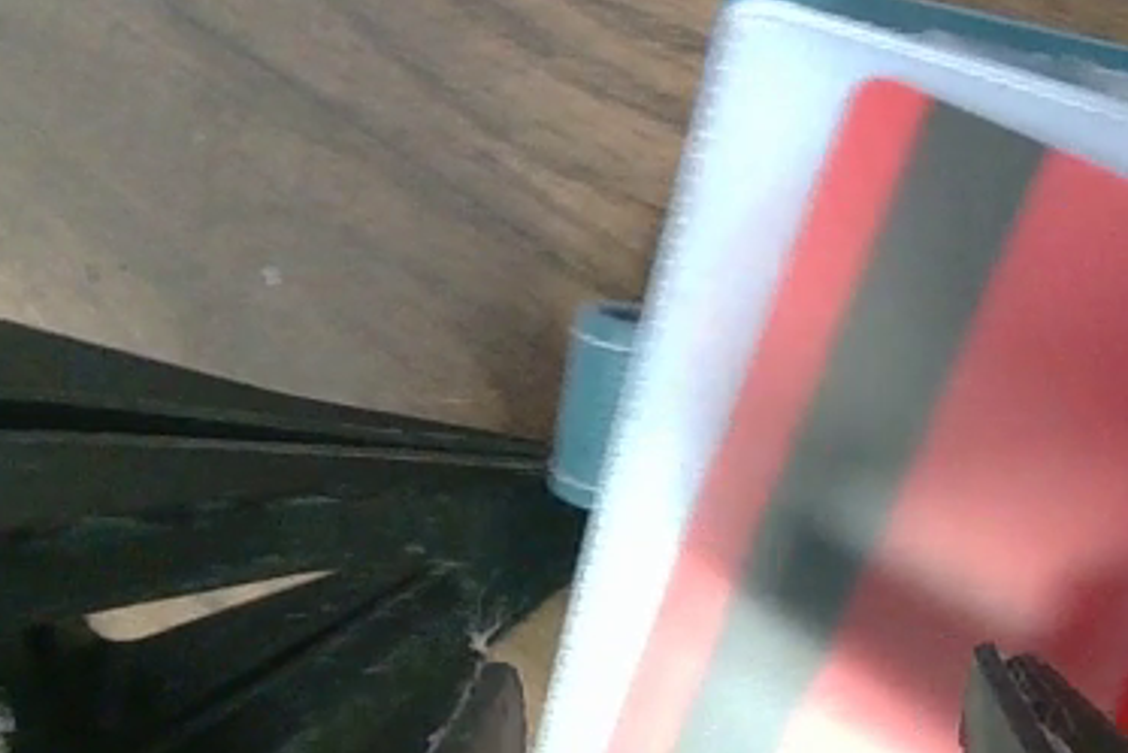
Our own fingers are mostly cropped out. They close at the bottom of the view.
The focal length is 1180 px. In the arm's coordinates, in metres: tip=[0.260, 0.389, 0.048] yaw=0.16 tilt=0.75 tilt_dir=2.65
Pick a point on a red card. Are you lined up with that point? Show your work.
Red card: at (1062, 418)
Where the gripper would land if it went straight down: (842, 675)
Error right in the picture ≈ 0.020 m
Error up in the picture ≈ 0.025 m
Picture right, in the arm's axes = (cos(yaw), sin(yaw)) = (cos(0.16), sin(0.16)) = (0.987, 0.159)
Picture up, in the arm's axes = (-sin(yaw), cos(yaw)) = (-0.159, 0.987)
Move = error right × picture right + error up × picture up = 0.020 × (0.987, 0.159) + 0.025 × (-0.159, 0.987) = (0.016, 0.028) m
Goal = tip + move = (0.260, 0.389) + (0.016, 0.028) = (0.276, 0.417) m
Distance to move = √(0.016² + 0.028²) = 0.032 m
Lined up (within 0.02 m)? 0.032 ≥ 0.02, so no
